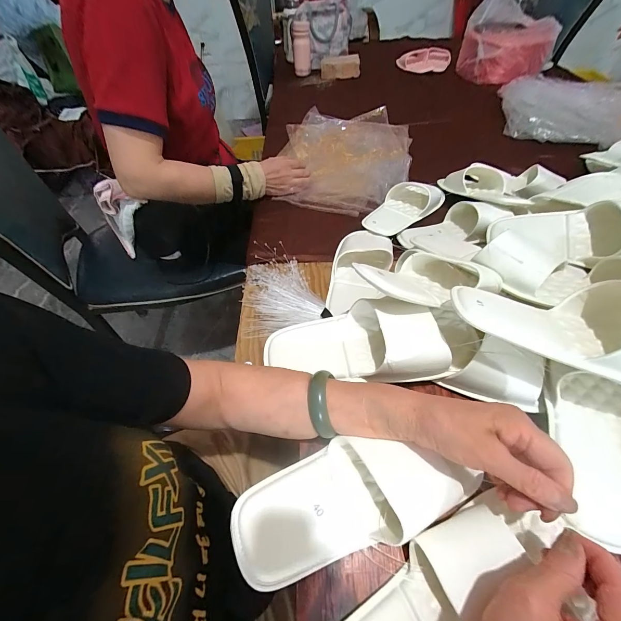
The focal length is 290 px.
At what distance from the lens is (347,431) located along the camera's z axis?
10.92 inches

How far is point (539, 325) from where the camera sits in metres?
0.296

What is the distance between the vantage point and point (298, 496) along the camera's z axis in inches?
10.39

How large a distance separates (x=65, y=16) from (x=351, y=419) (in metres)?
0.768

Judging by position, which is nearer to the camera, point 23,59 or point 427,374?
point 427,374

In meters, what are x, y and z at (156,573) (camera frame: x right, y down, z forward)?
(-0.110, 0.187, 0.202)

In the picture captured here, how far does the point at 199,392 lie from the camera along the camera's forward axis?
296 mm

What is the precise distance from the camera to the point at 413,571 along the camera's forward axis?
24.1 cm

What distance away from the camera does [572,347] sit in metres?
0.277

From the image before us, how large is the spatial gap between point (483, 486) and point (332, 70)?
1.511 meters

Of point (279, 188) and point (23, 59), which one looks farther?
point (23, 59)

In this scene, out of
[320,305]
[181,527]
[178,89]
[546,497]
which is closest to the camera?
[546,497]

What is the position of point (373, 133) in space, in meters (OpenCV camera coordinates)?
(0.180, -0.511, 0.859)

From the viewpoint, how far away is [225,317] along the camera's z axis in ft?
4.361

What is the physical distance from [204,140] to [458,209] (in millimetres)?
581

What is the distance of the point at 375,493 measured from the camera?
27.6 cm

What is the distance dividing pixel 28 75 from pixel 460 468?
2.551 metres

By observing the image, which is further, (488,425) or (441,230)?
(441,230)

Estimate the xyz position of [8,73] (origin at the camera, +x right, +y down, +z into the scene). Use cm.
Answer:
(-161.1, -126.5, 155.0)

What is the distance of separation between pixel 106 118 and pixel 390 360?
587mm

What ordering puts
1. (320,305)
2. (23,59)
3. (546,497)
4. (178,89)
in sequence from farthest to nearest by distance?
(23,59) > (178,89) > (320,305) > (546,497)

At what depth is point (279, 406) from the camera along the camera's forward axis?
0.948 ft

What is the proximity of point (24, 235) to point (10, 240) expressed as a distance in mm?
35
